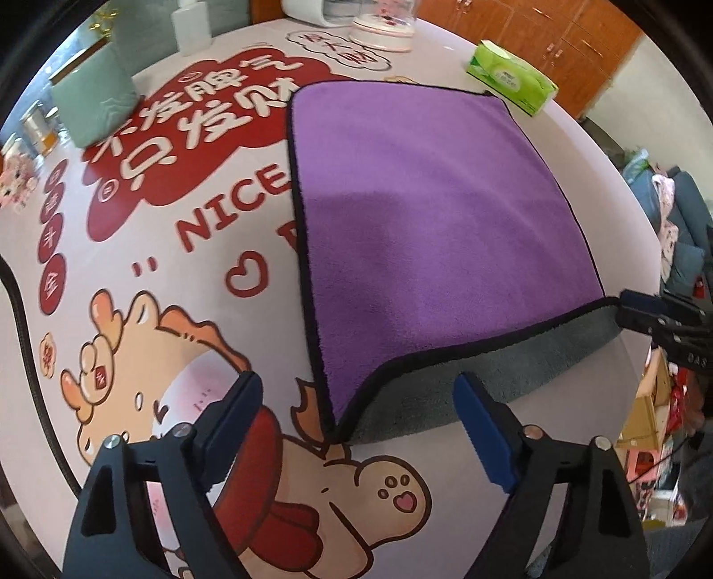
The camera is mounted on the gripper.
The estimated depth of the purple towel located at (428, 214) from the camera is 18.9 cm.
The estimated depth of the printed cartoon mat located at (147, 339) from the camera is 14.2 cm.
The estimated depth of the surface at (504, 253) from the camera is 18.9 cm.
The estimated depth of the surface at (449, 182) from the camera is 20.2 cm.
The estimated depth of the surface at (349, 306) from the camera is 16.1 cm.
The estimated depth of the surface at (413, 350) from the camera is 15.8 cm.
